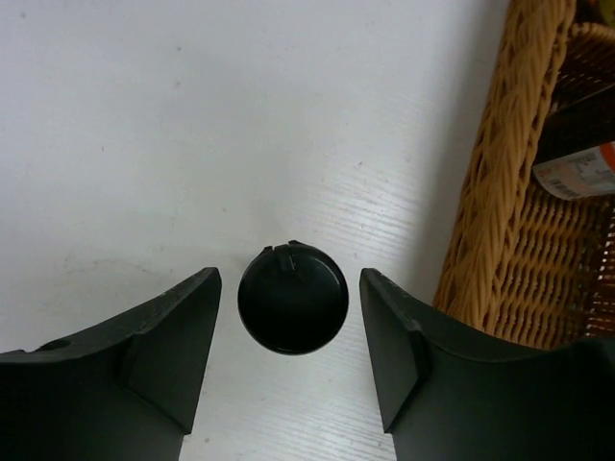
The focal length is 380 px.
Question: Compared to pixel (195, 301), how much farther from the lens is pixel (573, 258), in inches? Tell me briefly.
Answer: Along the optical axis, pixel (573, 258) is offset behind pixel (195, 301) by 5.3 inches.

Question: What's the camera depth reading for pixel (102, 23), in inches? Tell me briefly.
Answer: The camera sees pixel (102, 23) at a depth of 9.5 inches.

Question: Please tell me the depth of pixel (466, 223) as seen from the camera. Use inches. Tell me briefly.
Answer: From the lens, pixel (466, 223) is about 9.3 inches away.

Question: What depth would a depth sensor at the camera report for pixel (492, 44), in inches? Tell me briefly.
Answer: Pixel (492, 44) sits 10.3 inches from the camera.

